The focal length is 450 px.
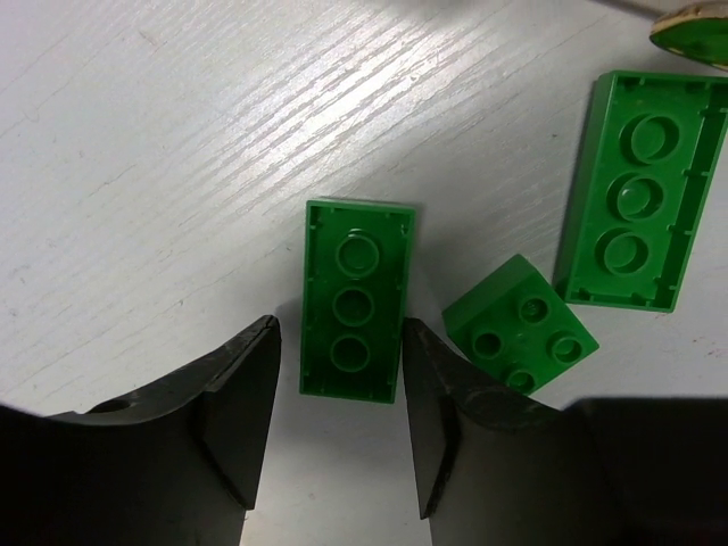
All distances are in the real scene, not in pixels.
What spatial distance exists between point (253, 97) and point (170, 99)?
0.027 metres

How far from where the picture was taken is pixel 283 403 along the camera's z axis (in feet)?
0.538

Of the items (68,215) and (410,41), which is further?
(68,215)

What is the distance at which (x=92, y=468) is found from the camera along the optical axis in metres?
0.050

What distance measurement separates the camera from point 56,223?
0.153 metres

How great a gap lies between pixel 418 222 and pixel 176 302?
0.088 m

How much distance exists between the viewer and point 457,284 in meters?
0.145

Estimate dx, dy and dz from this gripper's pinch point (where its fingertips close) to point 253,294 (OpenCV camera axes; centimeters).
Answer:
(-3.0, -1.1, 0.4)

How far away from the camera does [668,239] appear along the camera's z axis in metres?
0.129

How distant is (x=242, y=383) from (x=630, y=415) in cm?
8.5

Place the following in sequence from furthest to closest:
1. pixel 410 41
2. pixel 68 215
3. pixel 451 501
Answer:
1. pixel 68 215
2. pixel 410 41
3. pixel 451 501

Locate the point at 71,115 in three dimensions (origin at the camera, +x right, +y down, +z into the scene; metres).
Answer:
(-0.091, -0.052, 0.142)

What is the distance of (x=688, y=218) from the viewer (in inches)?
4.87

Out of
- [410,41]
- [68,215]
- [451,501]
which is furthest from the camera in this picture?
[68,215]

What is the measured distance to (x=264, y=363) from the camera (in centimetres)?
12.6

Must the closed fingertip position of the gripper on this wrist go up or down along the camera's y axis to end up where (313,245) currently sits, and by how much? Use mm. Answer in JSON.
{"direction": "up", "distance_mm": 26}

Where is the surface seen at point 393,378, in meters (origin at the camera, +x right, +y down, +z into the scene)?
(0.012, 0.033, 0.144)

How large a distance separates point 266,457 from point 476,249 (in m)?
0.111

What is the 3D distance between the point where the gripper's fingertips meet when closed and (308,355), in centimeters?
1.4

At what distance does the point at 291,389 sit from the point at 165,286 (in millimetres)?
58

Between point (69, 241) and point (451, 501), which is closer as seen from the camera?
point (451, 501)

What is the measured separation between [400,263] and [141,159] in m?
0.090

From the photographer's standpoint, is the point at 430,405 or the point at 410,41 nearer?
the point at 430,405

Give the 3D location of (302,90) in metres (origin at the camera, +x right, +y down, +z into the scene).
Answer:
(-0.016, -0.056, 0.133)

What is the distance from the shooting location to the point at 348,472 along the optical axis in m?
0.170

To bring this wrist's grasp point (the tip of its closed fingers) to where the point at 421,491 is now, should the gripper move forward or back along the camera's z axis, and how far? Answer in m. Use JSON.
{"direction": "back", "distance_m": 0.045}

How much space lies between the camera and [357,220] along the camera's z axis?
13.3 centimetres
